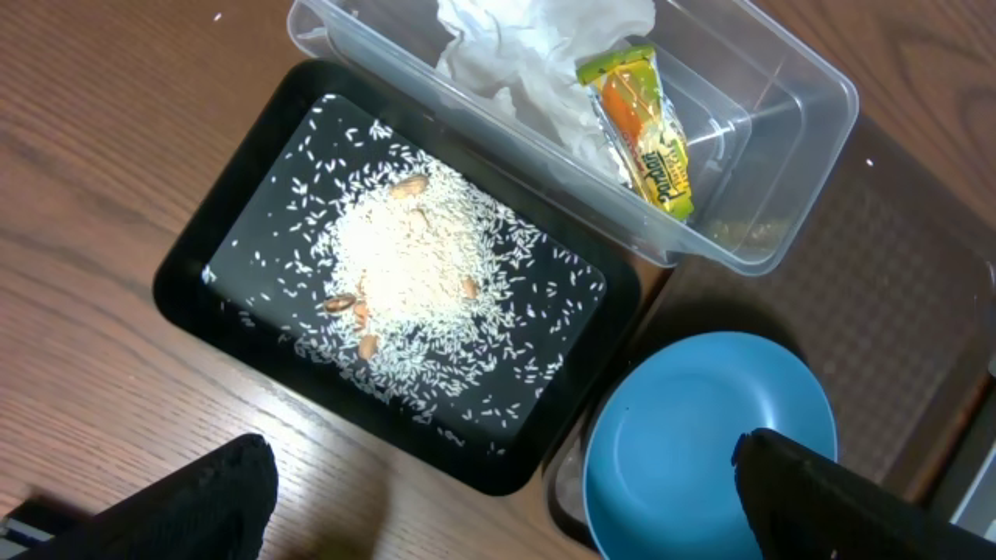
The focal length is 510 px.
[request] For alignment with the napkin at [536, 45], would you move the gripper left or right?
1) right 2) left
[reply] 1
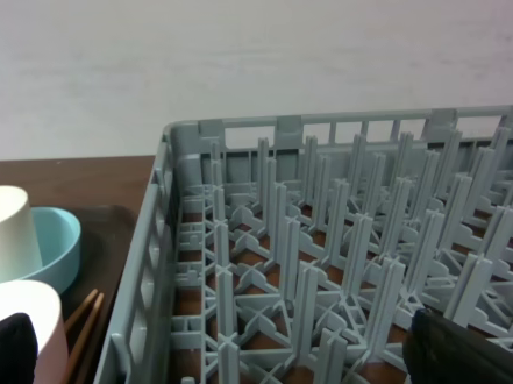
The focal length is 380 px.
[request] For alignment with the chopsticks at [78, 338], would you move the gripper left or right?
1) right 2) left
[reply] 2
